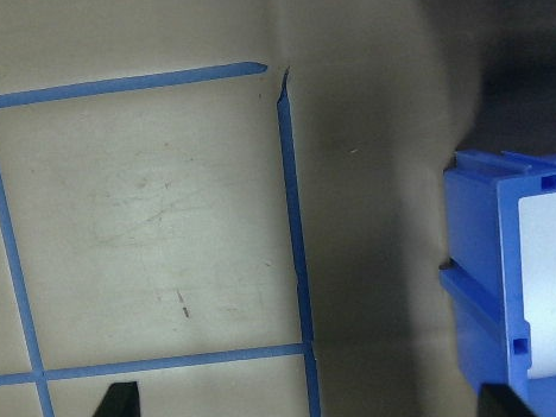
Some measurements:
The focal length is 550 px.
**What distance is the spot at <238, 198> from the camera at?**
About 44.6 cm.

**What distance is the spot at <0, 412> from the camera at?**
About 48.1 cm.

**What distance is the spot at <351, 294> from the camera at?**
About 46.4 cm.

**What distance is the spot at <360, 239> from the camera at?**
About 45.4 cm.

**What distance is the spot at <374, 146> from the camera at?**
About 44.0 cm.

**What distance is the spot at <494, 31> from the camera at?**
About 42.4 cm.

